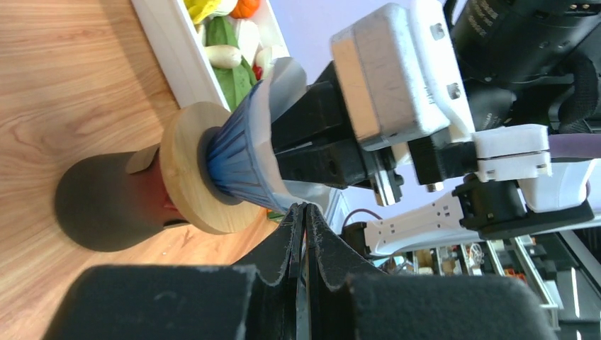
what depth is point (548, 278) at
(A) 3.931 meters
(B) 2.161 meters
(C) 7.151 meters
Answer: A
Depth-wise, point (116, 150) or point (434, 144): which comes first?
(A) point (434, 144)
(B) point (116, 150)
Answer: A
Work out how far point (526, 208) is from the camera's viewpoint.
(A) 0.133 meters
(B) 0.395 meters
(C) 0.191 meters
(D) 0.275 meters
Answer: B
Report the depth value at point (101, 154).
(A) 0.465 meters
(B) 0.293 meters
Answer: B
